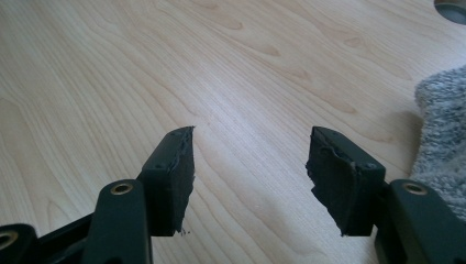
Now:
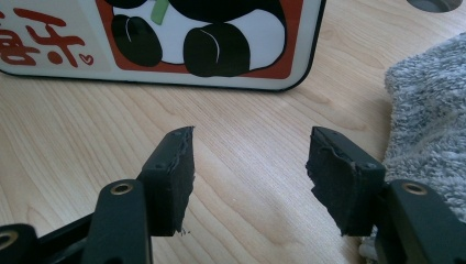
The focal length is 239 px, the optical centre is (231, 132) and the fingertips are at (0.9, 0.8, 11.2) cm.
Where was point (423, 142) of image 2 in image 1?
[459, 160]
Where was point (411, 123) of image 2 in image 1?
[444, 139]
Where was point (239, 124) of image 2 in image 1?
[262, 129]
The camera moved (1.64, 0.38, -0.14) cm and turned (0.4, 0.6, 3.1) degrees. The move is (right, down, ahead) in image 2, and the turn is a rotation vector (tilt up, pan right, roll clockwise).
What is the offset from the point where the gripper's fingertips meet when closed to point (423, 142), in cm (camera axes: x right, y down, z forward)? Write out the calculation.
Match in image 1: (459, 160)
Lens distortion: small
Without the rotation = (459, 160) rotated by (-0.4, -0.6, -3.1) degrees = (456, 149)
Shift in x = 456 − 423 = 33 px
Pixels from centre = 456 − 231 = 225 px
Depth = (focal length × move right − pixels from centre × move ahead) / shift = (239 × 1.64 − 225 × (-0.14)) / 33 = (391.96 − (-31.5)) / 33 = 423.46 / 33 = 12.8 cm
Right of the camera = (x − centre x) × depth / focal length = (423 − 231) × 12.8 / 239 = 10.3 cm
Down from the camera = (y − centre y) × depth / focal length = (142 − 132) × 12.8 / 239 = 0.5 cm
Offset = (right, down, depth) − fingertips = (10.3, 0.5, 12.8) − (0.9, 0.8, 11.2) = (9.4, -0.3, 1.6) cm
Would the fingertips close on that exact spot? no
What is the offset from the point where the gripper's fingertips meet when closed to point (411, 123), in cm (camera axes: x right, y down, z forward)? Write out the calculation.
Match in image 1: (444, 139)
Lens distortion: small
Without the rotation = (444, 139) rotated by (-0.4, -0.6, -3.1) degrees = (440, 129)
Shift in x = 440 − 411 = 29 px
Pixels from centre = 440 − 231 = 209 px
Depth = (focal length × move right − pixels from centre × move ahead) / shift = (239 × 1.64 − 209 × (-0.14)) / 29 = (391.96 − (-29.26)) / 29 = 421.22 / 29 = 14.5 cm
Right of the camera = (x − centre x) × depth / focal length = (411 − 231) × 14.5 / 239 = 10.9 cm
Down from the camera = (y − centre y) × depth / focal length = (123 − 132) × 14.5 / 239 = -0.5 cm
Offset = (right, down, depth) − fingertips = (10.9, -0.5, 14.5) − (0.9, 0.8, 11.2) = (10.0, -1.3, 3.3) cm
Would the fingertips close on that exact spot? no
